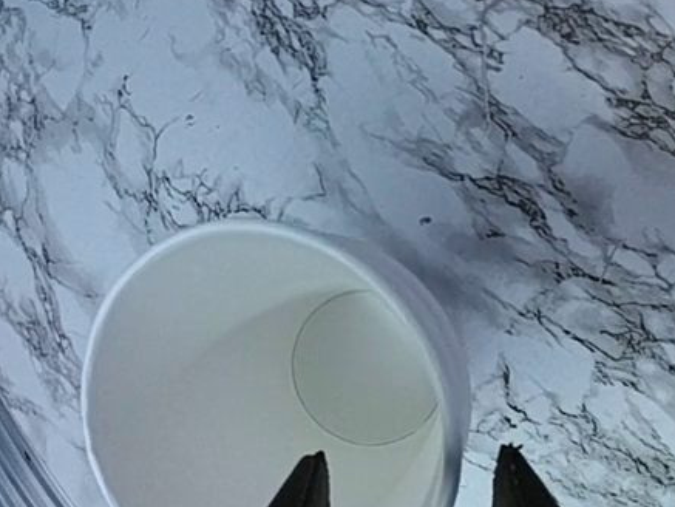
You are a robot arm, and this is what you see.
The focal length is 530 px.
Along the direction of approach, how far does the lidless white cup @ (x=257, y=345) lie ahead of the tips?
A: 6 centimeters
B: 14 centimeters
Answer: A
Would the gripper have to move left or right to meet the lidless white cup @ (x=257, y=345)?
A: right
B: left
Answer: B
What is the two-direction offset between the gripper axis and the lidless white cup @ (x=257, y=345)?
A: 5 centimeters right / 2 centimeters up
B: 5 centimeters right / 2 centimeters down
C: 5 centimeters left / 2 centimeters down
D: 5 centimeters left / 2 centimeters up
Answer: C
